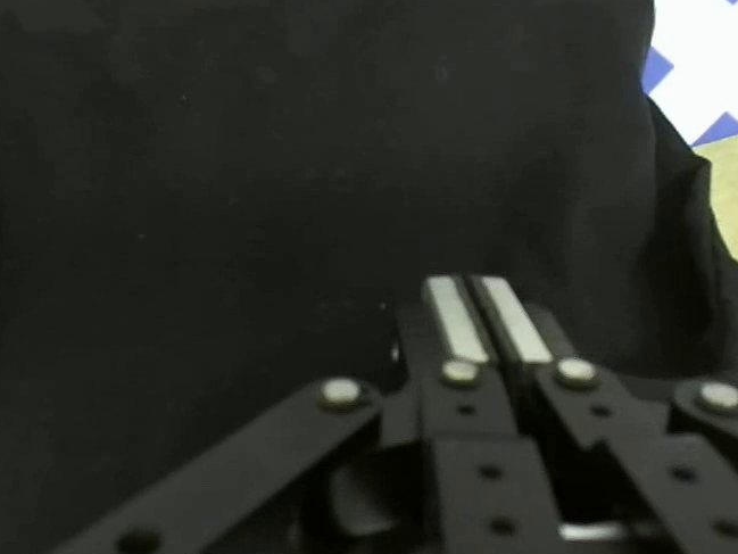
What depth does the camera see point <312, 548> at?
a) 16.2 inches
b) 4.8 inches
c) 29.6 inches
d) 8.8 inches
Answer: b)
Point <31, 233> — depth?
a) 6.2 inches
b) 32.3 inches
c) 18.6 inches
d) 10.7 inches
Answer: d)
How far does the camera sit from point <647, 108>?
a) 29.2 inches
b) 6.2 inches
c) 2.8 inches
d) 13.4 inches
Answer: d)
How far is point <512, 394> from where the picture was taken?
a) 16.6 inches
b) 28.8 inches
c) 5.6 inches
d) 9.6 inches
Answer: c)
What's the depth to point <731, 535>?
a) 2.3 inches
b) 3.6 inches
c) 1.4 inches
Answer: b)
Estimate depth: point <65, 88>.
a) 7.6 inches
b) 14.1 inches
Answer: b)
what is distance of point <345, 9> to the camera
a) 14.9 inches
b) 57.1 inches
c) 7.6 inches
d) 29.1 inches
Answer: a)
